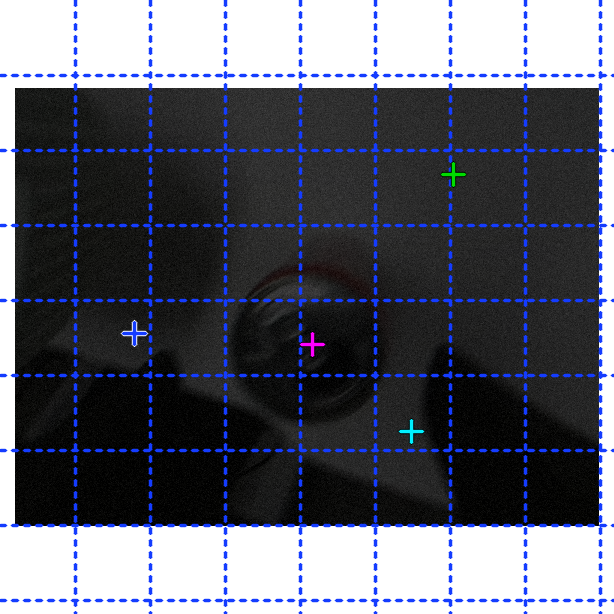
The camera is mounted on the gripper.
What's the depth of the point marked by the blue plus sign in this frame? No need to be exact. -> 31 cm.
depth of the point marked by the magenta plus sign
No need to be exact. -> Approximately 15 cm.
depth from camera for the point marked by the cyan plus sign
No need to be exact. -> Roughly 30 cm.
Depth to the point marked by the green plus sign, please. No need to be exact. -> Roughly 27 cm from the viewpoint.
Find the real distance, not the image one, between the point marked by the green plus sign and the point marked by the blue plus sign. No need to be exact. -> Somewhere around 23 cm.
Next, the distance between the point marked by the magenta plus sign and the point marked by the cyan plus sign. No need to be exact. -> About 18 cm, straight-line.
